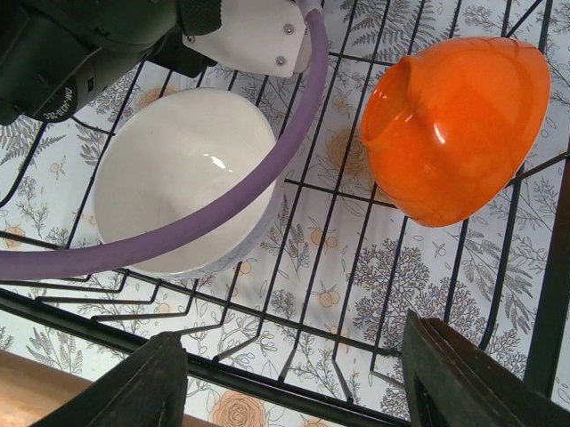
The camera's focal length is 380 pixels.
The orange bowl at column 456, row 107 moves left: farther from gripper? True or false?
=> false
Toward the orange bowl at column 456, row 107: must the white bowl at column 197, row 140 shift left or right in the frame?
=> right
gripper goes 8 inches forward, fingertips short of the orange bowl at column 456, row 107? True or false?
=> false
